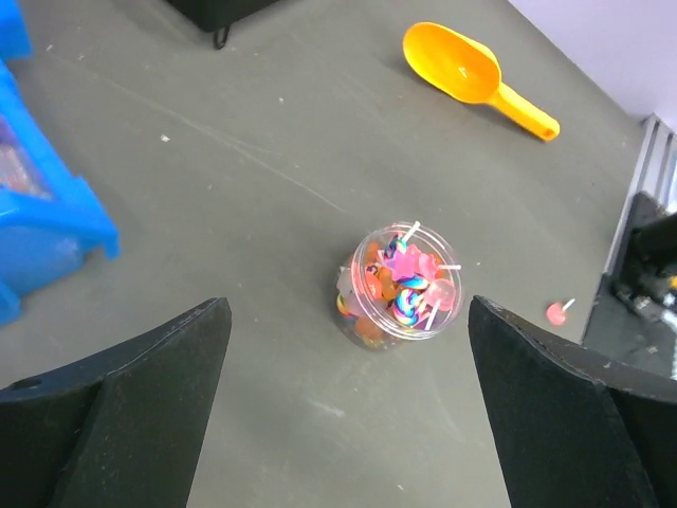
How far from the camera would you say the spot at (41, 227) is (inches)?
7.1 in
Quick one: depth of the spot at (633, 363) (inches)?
16.6 in
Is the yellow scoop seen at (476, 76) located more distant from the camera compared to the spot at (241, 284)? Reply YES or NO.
YES
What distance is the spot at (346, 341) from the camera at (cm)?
31.1 cm
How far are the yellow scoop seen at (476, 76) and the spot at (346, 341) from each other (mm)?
341 mm
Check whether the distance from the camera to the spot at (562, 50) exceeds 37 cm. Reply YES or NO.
YES
